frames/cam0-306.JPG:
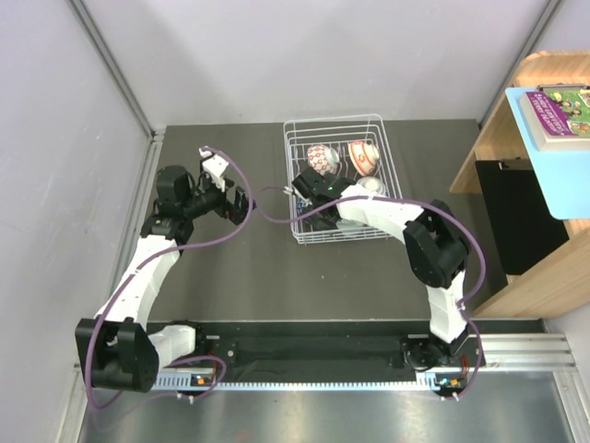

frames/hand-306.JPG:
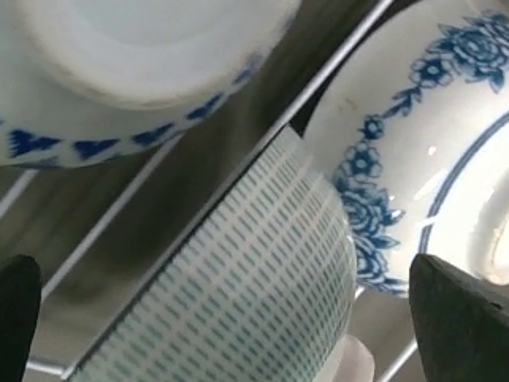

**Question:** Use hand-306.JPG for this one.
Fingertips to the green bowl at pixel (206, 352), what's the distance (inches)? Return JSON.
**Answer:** {"estimate_in": 0.8}

